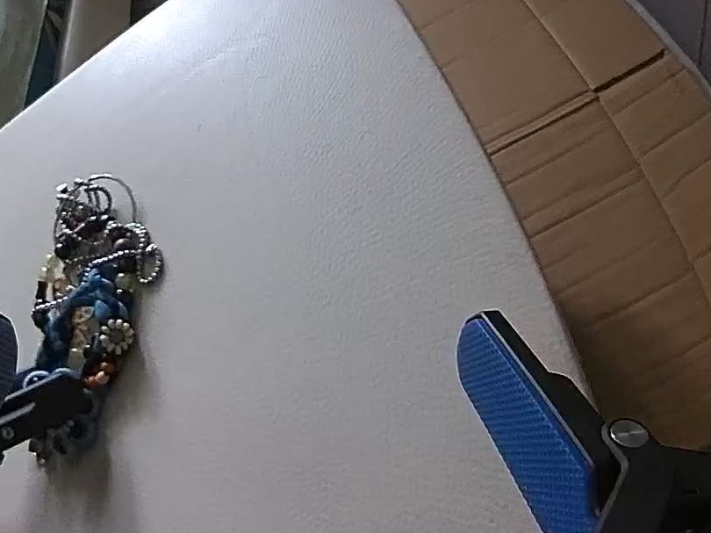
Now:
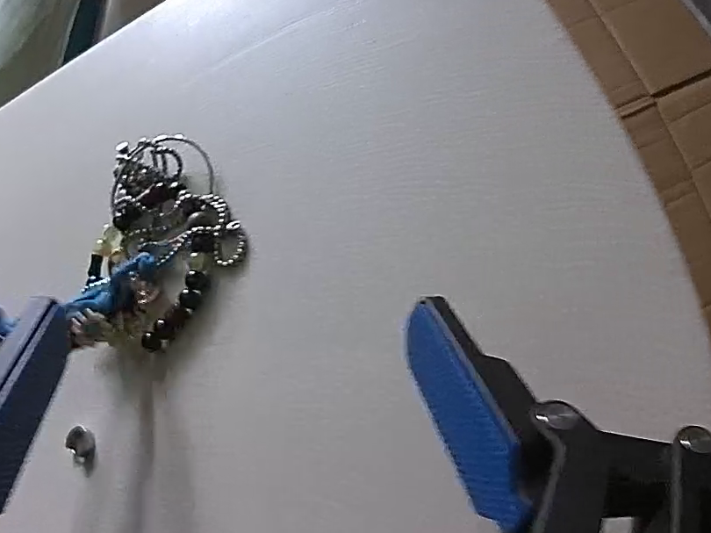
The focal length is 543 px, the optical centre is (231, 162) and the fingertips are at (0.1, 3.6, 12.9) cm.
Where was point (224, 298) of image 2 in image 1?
[147, 312]
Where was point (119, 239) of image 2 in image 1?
[61, 267]
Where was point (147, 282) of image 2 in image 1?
[84, 303]
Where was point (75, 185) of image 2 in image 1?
[27, 223]
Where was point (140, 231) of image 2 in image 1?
[78, 259]
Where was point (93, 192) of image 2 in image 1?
[40, 230]
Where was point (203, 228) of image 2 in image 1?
[127, 251]
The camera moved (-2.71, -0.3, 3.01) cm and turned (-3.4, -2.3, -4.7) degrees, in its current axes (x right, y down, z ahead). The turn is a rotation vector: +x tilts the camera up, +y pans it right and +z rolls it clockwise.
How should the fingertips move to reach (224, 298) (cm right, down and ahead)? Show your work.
Match in image 1: (147, 312)
Lens distortion: small
With the camera's turn undone = (147, 312) rotated by (3.4, 2.3, 4.7) degrees = (160, 271)
Disparity in x = 160 - 224 = -64 px
Pixels from centre = 160 - 231 = -71 px
Depth = (focal length * move right - pixels from centre * move ahead) / disparity = (543 * (-2.71) - (-71) * 3.01) / (-64) = (-1471.53 - (-213.71)) / (-64) = -1257.82 / (-64) = 19.7 cm
Right of the camera = (x - centre x) * depth / focal length = (224 - 231) * 19.7 / 543 = -0.3 cm
Down from the camera = (y - centre y) * depth / focal length = (298 - 162) * 19.7 / 543 = 4.9 cm
Offset = (right, down, depth) - fingertips = (-0.3, 4.9, 19.7) - (0.1, 3.6, 12.9) = (-0.4, 1.3, 6.8) cm
Would the fingertips close on that exact spot? no
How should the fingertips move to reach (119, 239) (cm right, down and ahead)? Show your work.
Match in image 1: (61, 267)
Lens distortion: too large to triangulate
Depth by eye ≈ 22.0 cm
Right of the camera = (x - centre x) * depth / focal length = (119 - 231) * 22.0 / 543 = -4.5 cm
Down from the camera = (y - centre y) * depth / focal length = (239 - 162) * 22.0 / 543 = 3.1 cm
Offset = (right, down, depth) - fingertips = (-4.5, 3.1, 22.0) - (0.1, 3.6, 12.9) = (-4.6, -0.5, 9.1) cm
Would the fingertips close on that exact spot? no
